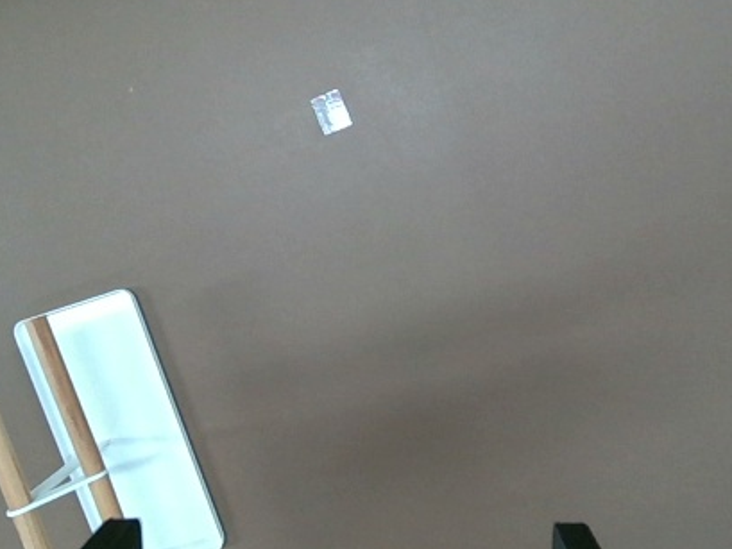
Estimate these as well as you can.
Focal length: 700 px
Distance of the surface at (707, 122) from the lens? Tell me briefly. From the lens, the surface at (707, 122) is about 537 mm away.
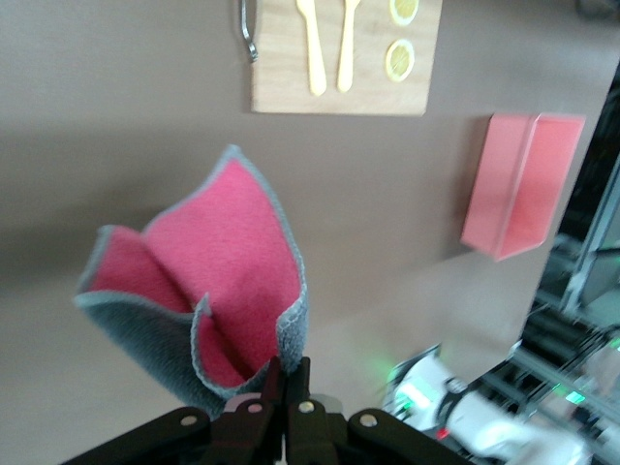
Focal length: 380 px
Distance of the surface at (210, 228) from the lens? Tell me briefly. From the lens, the surface at (210, 228) is about 208 mm away.
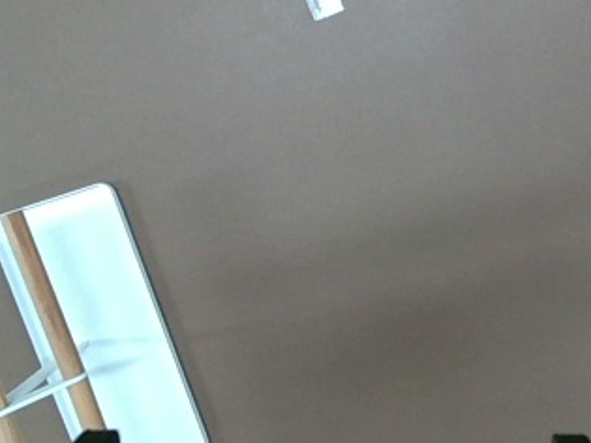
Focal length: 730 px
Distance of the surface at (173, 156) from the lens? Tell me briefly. From the lens, the surface at (173, 156) is about 585 mm away.
